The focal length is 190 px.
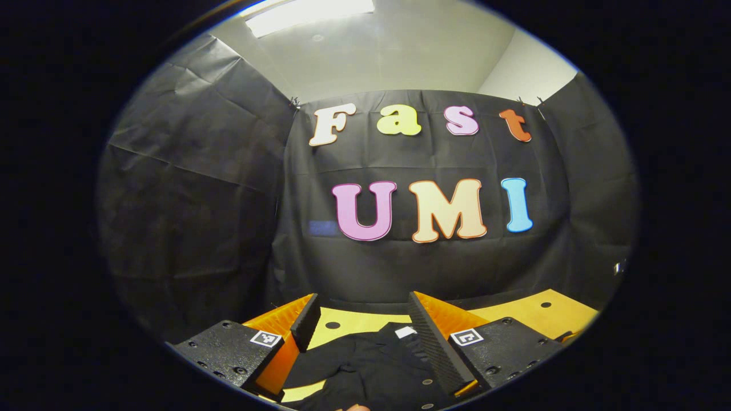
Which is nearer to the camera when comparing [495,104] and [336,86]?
[495,104]

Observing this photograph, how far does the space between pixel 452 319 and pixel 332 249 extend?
792 millimetres

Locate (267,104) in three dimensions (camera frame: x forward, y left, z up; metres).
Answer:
(0.708, 0.519, 0.624)

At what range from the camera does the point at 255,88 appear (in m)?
0.574

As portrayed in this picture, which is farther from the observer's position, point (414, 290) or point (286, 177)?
point (286, 177)

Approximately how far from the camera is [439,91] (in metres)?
0.783

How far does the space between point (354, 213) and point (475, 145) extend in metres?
0.690

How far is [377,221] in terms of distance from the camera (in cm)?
78.0

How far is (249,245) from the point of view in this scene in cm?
66.2

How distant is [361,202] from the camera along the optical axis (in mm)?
819

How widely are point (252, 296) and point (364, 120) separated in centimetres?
115.3

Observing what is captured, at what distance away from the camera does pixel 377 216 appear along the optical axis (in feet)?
2.561

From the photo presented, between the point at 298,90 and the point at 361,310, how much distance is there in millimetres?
2713

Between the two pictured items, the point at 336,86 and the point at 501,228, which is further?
the point at 336,86

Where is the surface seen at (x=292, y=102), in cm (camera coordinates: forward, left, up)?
(96.0, 49.1, 80.8)

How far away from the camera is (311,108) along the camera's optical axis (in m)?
1.006

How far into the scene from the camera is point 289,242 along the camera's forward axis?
35.70 inches
